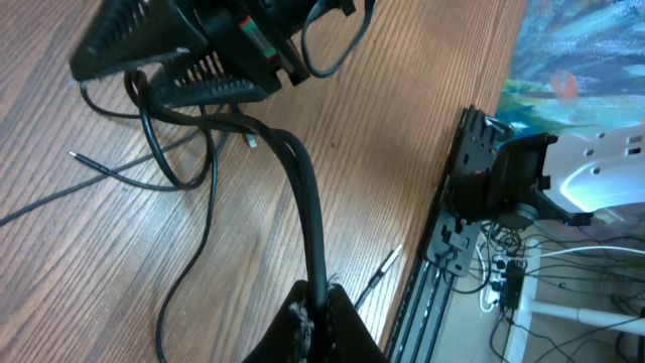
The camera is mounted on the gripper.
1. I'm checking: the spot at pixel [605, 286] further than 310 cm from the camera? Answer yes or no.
no
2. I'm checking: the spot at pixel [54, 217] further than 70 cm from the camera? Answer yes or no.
no
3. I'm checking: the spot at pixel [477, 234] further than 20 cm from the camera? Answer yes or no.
yes
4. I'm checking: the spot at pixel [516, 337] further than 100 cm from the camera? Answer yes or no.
yes
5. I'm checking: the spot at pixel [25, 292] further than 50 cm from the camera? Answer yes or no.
no
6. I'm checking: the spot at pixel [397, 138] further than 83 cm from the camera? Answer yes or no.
no
